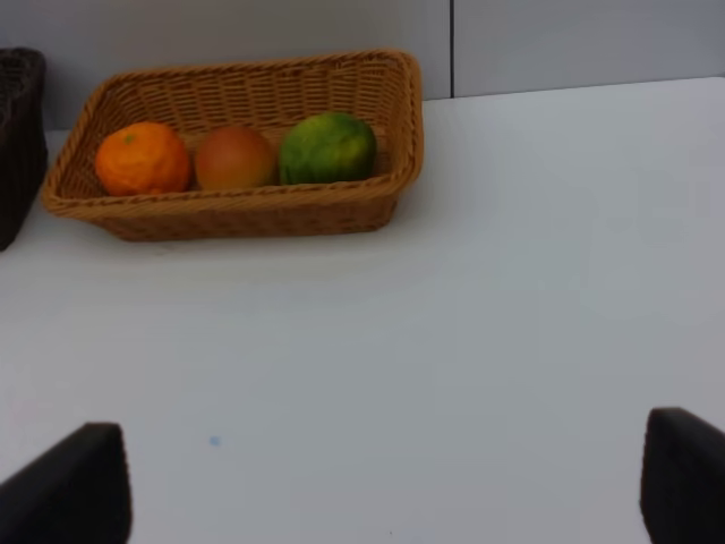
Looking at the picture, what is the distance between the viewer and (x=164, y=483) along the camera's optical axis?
41.6 centimetres

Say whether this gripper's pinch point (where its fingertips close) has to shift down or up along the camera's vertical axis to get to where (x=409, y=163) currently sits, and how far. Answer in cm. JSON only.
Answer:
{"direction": "up", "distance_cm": 11.3}

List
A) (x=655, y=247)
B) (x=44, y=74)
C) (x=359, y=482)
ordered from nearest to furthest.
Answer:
(x=359, y=482), (x=655, y=247), (x=44, y=74)

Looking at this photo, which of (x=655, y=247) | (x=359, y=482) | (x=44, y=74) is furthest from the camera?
(x=44, y=74)

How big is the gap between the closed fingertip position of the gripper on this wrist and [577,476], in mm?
302

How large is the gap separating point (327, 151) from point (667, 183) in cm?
26.8

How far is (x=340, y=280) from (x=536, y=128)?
239mm

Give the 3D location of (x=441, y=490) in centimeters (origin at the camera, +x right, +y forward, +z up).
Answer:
(4.6, 39.1, -12.1)

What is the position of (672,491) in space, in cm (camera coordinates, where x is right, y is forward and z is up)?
(4.9, 10.8, -3.3)

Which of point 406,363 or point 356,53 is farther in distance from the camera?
point 356,53

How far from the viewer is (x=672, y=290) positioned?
0.47 metres

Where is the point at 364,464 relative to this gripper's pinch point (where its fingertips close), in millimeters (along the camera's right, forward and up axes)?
(-2, 288, -80)

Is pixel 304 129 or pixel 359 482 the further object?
pixel 304 129

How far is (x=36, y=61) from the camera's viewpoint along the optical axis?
606mm

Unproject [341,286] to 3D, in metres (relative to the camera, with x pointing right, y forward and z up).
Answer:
(-0.014, 0.510, -0.006)

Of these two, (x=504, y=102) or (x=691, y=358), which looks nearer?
(x=691, y=358)

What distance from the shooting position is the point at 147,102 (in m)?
0.64

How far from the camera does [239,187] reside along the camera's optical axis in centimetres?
54.9

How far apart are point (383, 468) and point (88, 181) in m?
0.35

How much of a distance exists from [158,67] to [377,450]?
423 mm

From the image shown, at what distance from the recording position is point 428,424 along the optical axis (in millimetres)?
421

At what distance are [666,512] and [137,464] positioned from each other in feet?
1.24

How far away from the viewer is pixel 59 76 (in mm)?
649

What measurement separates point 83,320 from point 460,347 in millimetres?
284

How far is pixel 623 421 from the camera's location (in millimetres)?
406

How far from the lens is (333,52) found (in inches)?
24.56

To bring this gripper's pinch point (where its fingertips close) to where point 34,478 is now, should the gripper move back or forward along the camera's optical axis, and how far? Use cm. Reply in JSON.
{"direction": "back", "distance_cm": 2.5}
